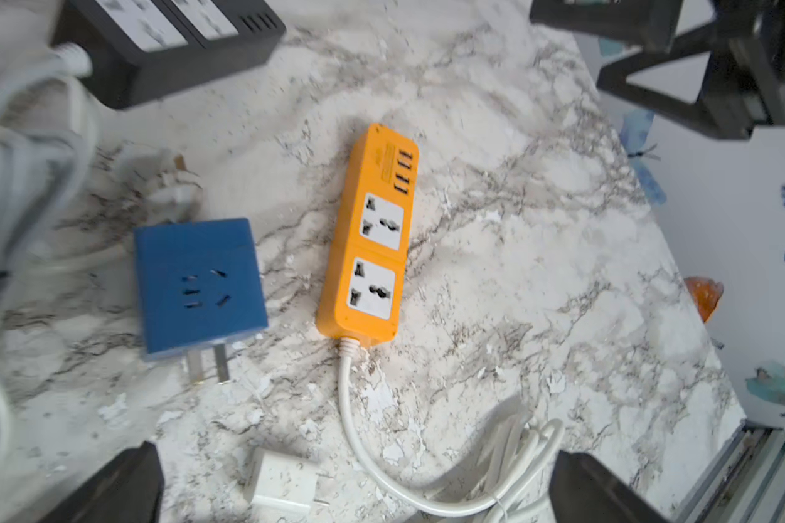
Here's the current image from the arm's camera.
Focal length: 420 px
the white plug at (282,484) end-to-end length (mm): 39
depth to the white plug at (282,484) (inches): 9
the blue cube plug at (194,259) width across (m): 0.06
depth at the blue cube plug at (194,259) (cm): 22
